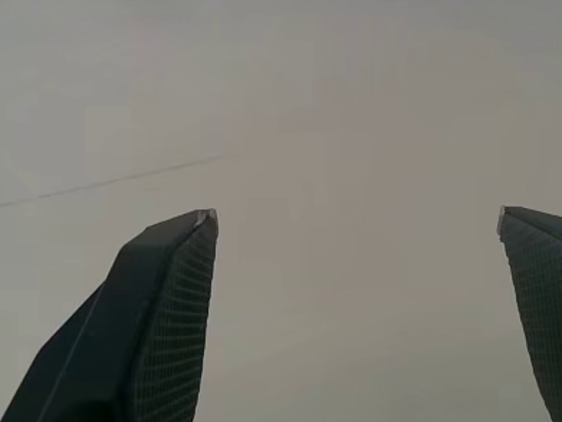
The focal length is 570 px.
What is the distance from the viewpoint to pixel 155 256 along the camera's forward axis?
0.257ft

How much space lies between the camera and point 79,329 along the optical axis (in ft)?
0.227

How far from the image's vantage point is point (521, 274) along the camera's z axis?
0.308ft

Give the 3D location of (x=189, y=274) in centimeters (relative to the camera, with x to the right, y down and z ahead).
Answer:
(-1.3, 0.9, 8.4)

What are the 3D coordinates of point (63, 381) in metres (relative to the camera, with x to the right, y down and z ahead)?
(-0.024, 0.018, 0.064)

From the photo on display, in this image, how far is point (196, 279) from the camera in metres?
0.089

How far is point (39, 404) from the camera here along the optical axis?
63 millimetres

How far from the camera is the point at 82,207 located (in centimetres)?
23.2

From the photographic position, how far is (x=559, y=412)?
8.1 cm

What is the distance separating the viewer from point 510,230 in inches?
3.79

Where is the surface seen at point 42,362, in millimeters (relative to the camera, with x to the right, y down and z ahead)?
(-27, 17, 67)

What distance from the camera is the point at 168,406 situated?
7.4cm
